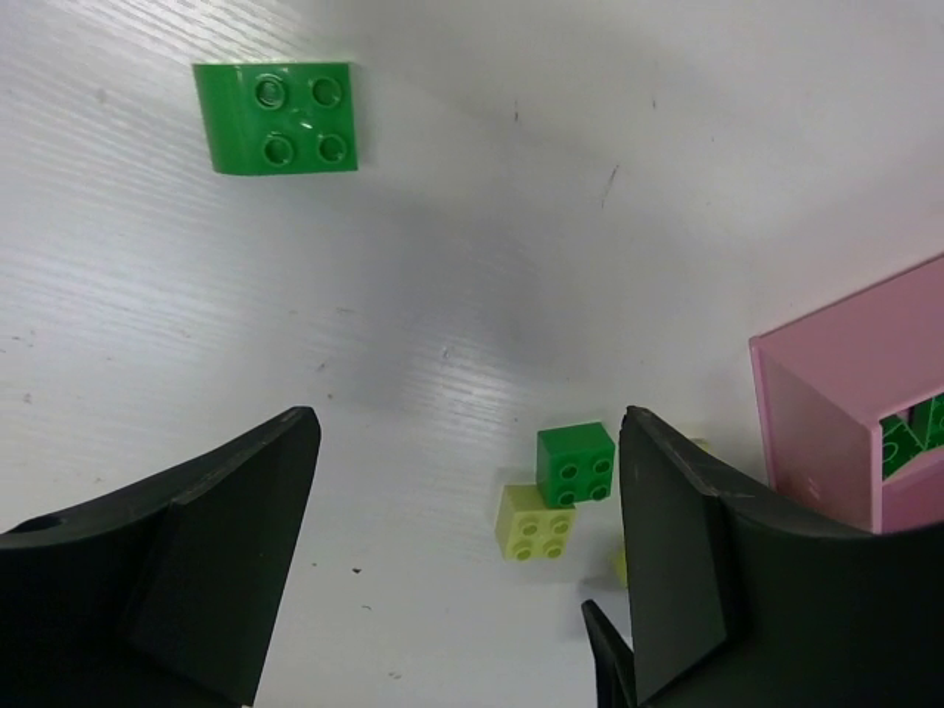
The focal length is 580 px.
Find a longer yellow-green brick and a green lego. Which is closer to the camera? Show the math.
Longer yellow-green brick: at (533, 530), depth ≈ 27.5 cm
Green lego: at (276, 118), depth ≈ 17.0 cm
Compare the depths: 17.0 < 27.5
Answer: green lego
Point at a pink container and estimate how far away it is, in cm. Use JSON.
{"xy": [860, 360], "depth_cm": 23.9}
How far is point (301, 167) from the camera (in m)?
0.18
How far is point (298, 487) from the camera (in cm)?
13.5
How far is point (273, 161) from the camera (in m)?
0.17
